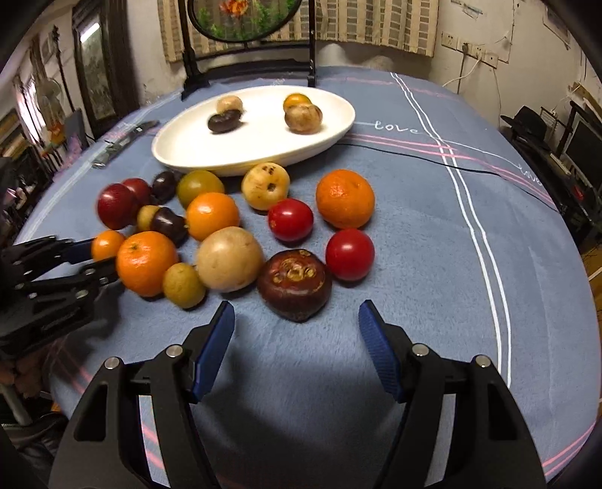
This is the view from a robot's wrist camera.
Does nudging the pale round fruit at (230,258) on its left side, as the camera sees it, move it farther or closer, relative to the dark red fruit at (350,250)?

Closer.

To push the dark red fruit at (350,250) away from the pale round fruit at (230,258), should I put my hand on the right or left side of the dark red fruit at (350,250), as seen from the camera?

Left.

